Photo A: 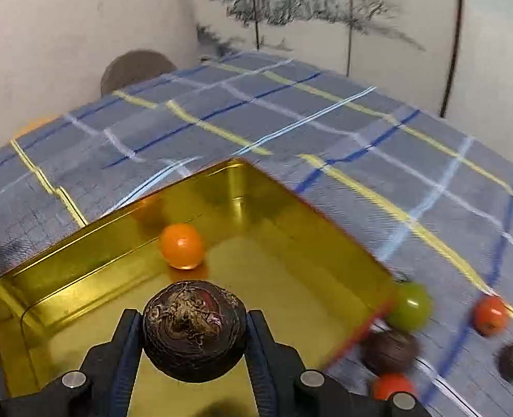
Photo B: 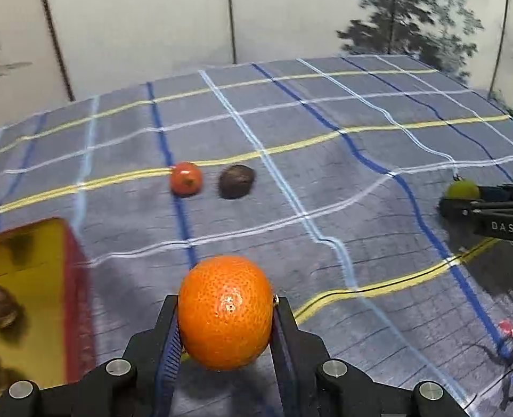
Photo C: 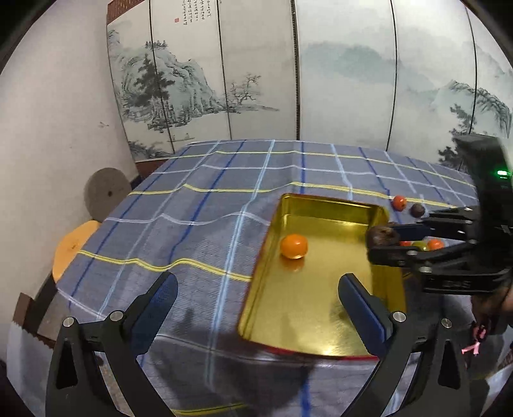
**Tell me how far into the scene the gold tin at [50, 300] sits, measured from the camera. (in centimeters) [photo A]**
21.3 centimeters

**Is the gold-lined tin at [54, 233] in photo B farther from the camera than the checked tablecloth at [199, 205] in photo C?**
no

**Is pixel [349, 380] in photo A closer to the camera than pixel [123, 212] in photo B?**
yes

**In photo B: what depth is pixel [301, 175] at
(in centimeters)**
33.4 centimeters

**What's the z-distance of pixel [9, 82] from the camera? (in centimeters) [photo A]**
114.0 centimeters

